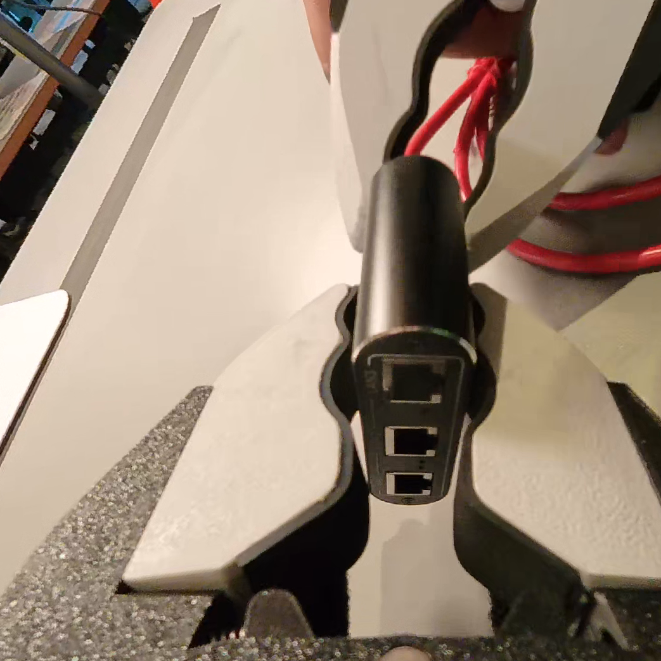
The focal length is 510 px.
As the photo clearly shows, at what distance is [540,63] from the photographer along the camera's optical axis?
118 mm

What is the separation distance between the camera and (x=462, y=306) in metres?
0.087

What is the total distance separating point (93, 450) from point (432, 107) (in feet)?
0.844

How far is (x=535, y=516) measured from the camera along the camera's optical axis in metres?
0.066

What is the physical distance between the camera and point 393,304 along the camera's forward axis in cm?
8.6

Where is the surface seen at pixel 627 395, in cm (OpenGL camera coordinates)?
(5.3, -1.2, -8.3)

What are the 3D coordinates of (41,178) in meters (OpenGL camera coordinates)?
(-0.845, 0.462, -1.717)

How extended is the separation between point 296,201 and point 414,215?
0.649 feet

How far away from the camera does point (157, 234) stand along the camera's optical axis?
0.382 m

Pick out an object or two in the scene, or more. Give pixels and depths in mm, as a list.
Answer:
- black switch (413, 251): 93 mm
- table (209, 186): 367 mm

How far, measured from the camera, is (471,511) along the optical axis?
0.069 m

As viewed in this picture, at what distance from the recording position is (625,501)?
2.59 inches

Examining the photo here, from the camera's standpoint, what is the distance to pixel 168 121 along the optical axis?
477 mm
